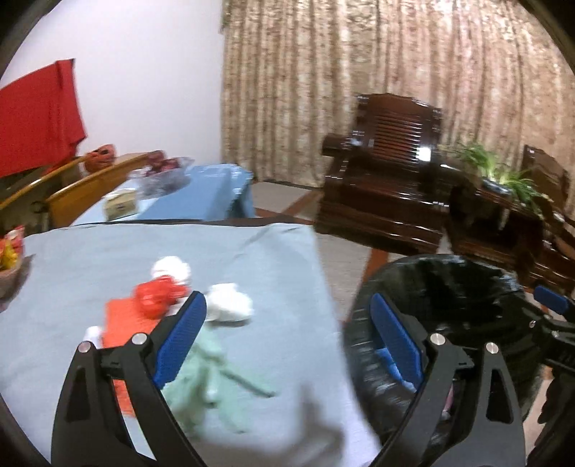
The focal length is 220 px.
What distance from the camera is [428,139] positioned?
132.9 cm

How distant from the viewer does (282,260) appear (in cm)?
36.3

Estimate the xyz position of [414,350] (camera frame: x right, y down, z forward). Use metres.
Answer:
(0.046, 0.042, 0.064)

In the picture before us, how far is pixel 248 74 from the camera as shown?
74.29 inches

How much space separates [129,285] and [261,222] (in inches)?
12.20

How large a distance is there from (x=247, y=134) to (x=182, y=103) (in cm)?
81.2

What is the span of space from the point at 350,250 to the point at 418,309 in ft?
3.110

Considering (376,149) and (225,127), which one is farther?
(225,127)

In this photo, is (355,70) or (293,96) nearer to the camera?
(355,70)

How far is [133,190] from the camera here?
539 mm

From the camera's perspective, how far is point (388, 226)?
3.877 feet

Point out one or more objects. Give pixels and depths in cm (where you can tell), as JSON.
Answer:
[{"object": "light blue cloth", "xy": [270, 252], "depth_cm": 38.7}, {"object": "snack bowl", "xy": [11, 259]}, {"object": "orange-red sheet", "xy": [126, 323], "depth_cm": 20.5}, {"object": "crumpled red wrapper", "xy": [155, 296], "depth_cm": 23.2}]

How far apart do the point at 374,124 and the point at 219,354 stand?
5.948 feet

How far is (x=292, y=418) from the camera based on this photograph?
156mm

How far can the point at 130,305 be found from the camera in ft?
0.755

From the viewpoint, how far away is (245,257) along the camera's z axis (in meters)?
0.377

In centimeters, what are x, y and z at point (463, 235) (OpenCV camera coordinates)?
(117.7, -0.3, 116.6)
